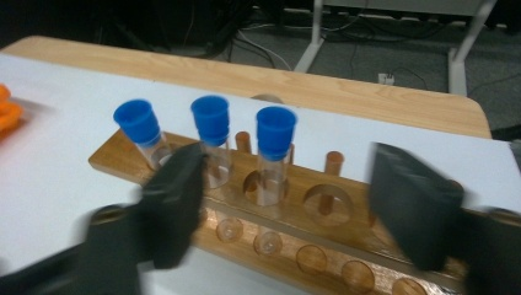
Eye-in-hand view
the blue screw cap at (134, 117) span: 0.021 m
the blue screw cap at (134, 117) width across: 0.014 m
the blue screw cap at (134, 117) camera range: 0.119 m
